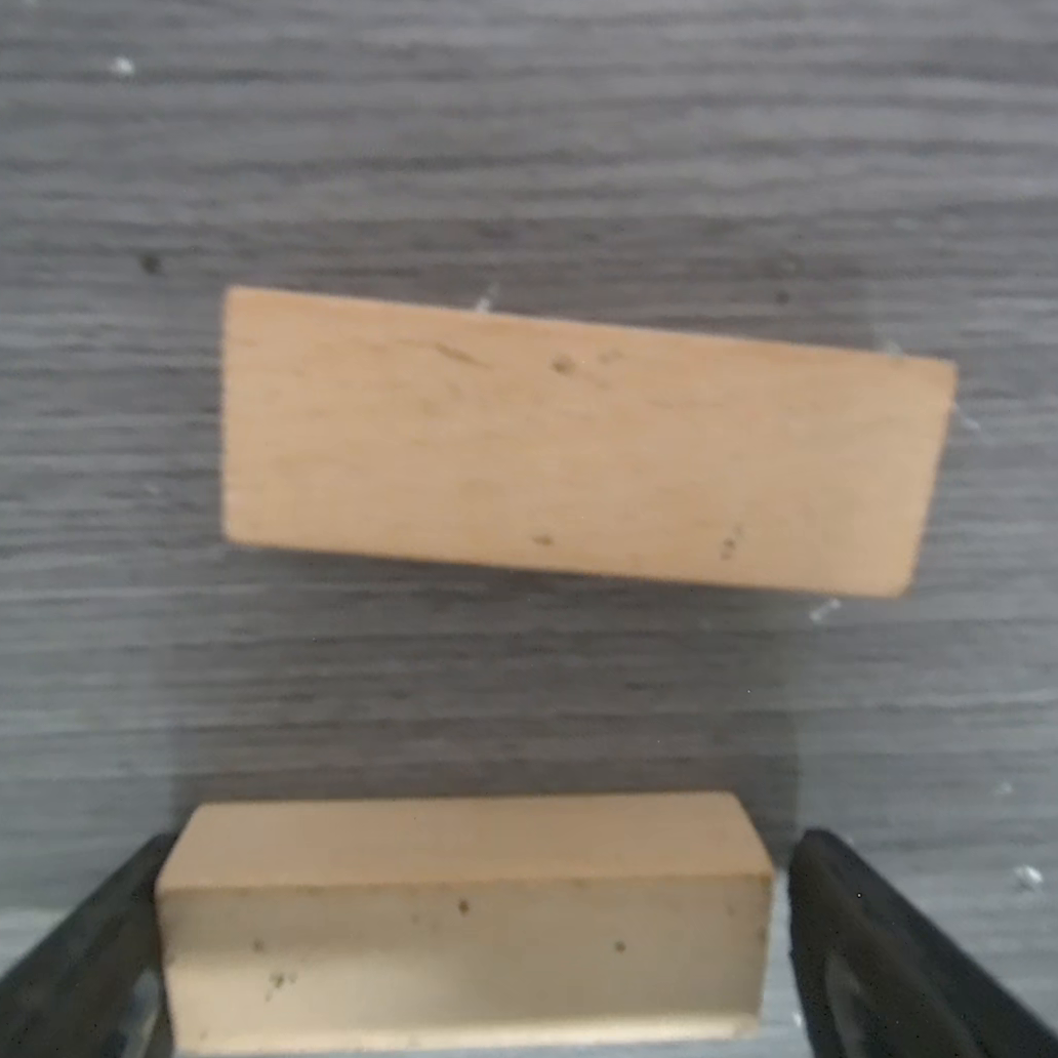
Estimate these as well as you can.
The physical length of the short tan block located at x=461, y=920 comes to roughly seven centimetres.
